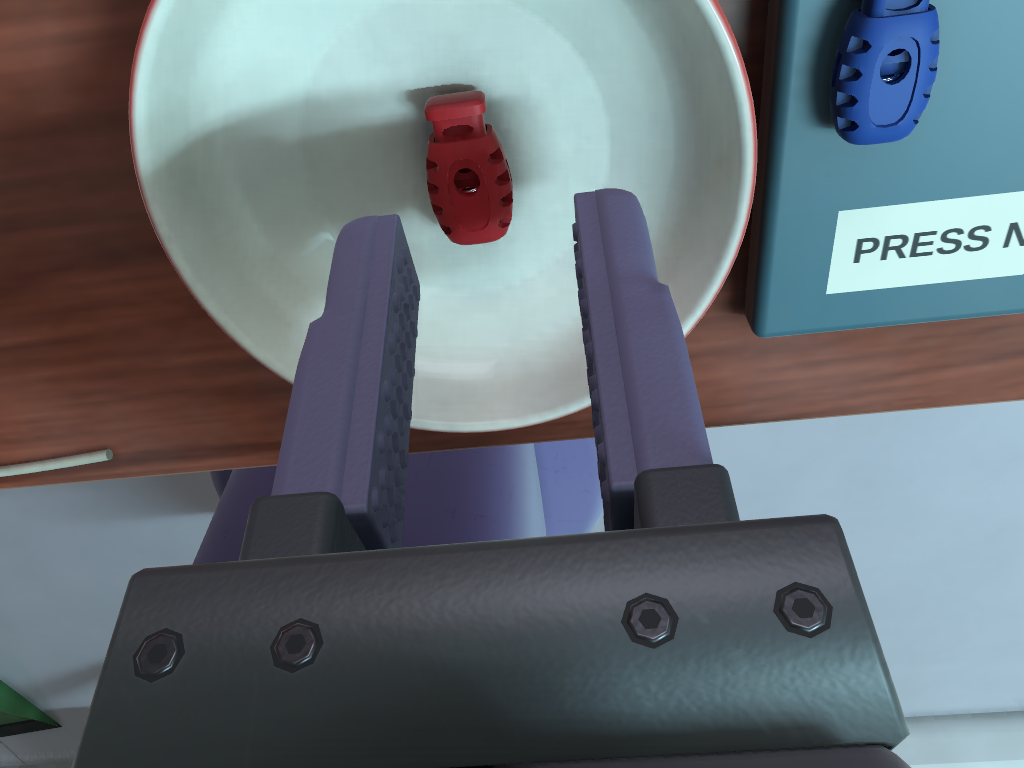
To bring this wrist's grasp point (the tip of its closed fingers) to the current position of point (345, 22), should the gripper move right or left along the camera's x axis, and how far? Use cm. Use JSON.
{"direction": "left", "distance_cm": 2.7}

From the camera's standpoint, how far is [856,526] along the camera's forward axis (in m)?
1.066

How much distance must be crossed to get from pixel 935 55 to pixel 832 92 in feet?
0.054

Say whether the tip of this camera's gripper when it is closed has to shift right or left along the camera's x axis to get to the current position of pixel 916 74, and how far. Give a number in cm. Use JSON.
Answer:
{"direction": "right", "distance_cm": 7.2}

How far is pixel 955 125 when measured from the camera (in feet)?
0.473

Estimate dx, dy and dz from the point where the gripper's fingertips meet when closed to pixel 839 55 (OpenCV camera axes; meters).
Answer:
(0.061, -0.033, 0.004)

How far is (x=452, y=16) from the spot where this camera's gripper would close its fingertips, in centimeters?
4.4

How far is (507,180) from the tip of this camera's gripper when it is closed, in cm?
2.6

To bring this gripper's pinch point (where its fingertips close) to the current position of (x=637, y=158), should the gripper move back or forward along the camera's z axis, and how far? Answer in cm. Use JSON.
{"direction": "forward", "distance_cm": 2.2}

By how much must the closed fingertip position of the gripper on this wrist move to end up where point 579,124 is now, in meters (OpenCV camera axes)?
(0.017, -0.027, 0.021)

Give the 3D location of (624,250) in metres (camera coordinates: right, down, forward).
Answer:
(0.016, -0.019, 0.109)

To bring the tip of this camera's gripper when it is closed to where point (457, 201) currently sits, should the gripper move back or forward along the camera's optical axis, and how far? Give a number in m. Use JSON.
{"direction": "forward", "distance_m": 0.020}

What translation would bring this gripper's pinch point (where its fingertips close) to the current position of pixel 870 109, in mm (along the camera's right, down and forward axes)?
(66, -24, 5)

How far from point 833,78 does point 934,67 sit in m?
0.016

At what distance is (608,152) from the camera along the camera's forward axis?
0.152 meters

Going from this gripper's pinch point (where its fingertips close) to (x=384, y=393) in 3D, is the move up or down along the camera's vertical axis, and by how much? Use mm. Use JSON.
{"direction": "down", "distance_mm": 26}

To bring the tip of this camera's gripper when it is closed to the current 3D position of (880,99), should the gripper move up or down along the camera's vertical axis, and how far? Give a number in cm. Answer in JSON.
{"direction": "up", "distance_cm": 2.5}

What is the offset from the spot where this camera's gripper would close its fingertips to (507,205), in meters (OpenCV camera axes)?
(0.002, -0.011, 0.022)

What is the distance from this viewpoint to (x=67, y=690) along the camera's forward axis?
1.352 meters

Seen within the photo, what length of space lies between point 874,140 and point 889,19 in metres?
0.020
